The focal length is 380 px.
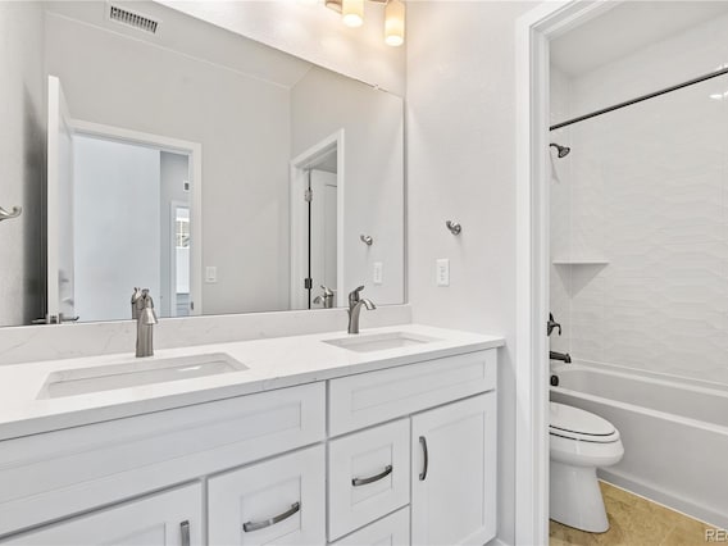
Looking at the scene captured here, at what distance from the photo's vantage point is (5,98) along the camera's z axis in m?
1.08

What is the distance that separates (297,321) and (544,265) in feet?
3.19

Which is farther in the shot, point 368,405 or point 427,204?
point 427,204

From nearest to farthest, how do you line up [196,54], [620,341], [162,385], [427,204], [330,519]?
[162,385]
[330,519]
[196,54]
[427,204]
[620,341]

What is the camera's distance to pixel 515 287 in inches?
54.8

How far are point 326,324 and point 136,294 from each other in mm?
722

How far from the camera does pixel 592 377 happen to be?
2.44 metres

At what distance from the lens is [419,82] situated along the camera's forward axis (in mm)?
1844

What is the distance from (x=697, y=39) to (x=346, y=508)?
2921mm

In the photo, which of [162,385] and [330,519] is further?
[330,519]

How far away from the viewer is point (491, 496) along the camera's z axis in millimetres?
1384

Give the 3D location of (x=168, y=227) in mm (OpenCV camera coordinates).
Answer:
(-660, -155, 1316)

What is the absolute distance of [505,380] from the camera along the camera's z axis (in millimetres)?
1430

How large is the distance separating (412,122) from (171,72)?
3.49ft

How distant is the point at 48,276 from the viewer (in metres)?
1.13

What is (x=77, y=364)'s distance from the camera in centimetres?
106

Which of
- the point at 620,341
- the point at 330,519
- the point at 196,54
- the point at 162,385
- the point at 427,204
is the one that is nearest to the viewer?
the point at 162,385

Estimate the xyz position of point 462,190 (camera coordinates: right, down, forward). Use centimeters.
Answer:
(42, -35, 161)

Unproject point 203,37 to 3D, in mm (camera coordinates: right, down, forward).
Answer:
(-584, -858, 1409)

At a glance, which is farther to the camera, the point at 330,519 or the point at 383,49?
the point at 383,49

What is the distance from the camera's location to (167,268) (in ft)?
4.28

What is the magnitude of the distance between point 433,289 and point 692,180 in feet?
5.60

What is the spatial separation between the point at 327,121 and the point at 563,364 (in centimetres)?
218
